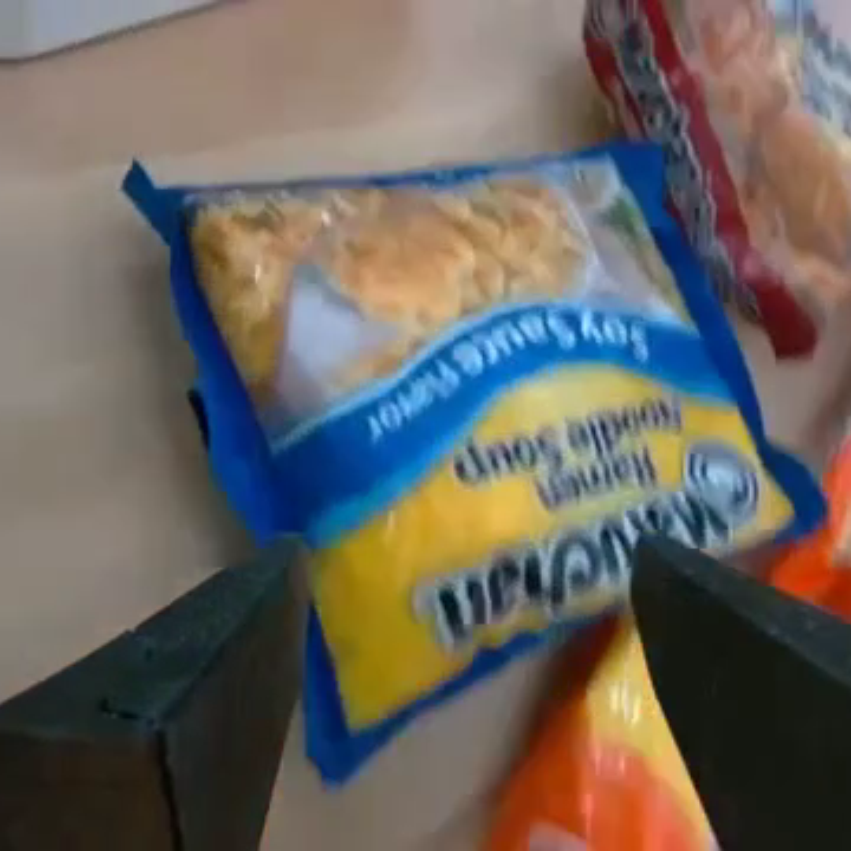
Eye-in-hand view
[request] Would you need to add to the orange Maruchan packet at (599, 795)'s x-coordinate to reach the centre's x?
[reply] No
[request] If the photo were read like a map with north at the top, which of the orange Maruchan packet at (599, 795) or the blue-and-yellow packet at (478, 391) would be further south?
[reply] The orange Maruchan packet
